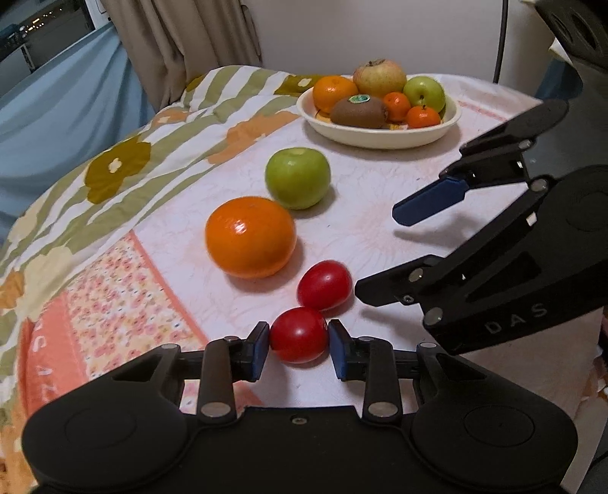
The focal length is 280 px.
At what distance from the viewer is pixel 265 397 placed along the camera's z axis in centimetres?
15.0

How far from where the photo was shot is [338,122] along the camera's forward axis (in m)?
0.283

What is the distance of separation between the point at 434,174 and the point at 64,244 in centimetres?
82.3

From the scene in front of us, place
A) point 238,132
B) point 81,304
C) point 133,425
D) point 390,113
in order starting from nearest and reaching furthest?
1. point 133,425
2. point 81,304
3. point 390,113
4. point 238,132

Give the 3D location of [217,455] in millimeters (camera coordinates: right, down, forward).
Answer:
(-17, 39, 47)

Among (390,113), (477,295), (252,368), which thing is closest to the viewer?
(477,295)

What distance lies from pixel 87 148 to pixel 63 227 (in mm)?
656

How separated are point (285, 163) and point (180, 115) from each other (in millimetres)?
986

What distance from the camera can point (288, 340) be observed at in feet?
0.459

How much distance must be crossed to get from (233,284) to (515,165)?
0.195 meters

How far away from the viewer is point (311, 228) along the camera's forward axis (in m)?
0.222

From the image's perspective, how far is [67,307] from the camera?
0.218m

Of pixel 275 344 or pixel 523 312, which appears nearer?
pixel 523 312

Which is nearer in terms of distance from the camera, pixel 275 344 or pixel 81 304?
pixel 275 344

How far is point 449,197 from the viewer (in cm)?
15.0

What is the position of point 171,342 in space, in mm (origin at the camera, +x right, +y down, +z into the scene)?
(-90, 55, 181)

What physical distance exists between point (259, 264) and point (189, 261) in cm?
8.4

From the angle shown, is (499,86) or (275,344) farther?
(499,86)

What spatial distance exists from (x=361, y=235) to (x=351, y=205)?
0.111 feet

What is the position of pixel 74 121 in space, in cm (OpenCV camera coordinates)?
(-104.4, -66.2, 87.7)

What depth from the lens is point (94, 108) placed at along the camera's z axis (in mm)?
924

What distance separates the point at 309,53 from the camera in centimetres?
104.4

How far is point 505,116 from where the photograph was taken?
30.2 centimetres
